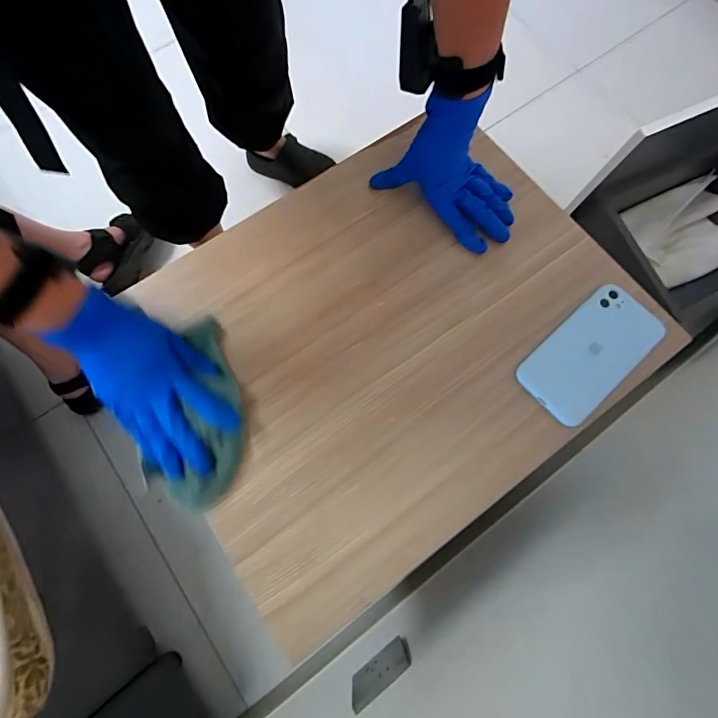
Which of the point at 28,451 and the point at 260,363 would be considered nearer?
the point at 260,363

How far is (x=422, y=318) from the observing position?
1.432 ft

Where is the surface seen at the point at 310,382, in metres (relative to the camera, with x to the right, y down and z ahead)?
(-0.049, 0.024, 0.422)

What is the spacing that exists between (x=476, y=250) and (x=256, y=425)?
0.984 ft

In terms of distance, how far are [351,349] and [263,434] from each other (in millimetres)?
122

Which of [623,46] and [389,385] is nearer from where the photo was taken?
[389,385]

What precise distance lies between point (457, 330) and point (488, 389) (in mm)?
70

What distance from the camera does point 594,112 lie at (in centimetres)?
152.0

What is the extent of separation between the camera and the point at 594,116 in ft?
4.983

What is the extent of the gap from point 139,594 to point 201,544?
137mm

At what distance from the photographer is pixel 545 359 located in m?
0.416

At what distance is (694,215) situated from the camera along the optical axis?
0.932 m

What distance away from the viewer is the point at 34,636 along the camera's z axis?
1.567ft

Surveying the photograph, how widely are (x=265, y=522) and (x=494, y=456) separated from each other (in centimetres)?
22.7

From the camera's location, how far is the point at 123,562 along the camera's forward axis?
2.669 ft

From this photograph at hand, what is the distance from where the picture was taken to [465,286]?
0.448 metres

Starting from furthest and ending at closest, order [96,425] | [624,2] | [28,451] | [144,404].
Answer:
[624,2]
[96,425]
[28,451]
[144,404]

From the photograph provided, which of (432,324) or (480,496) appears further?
(432,324)

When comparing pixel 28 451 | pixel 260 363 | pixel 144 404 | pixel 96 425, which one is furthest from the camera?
pixel 96 425

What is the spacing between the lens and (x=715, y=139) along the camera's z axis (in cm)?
91.4

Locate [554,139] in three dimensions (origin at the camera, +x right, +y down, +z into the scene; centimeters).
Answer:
(77.6, -87.1, 163.5)

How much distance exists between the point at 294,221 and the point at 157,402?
0.832ft

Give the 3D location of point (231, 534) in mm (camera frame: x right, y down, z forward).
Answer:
(-116, 159, 373)
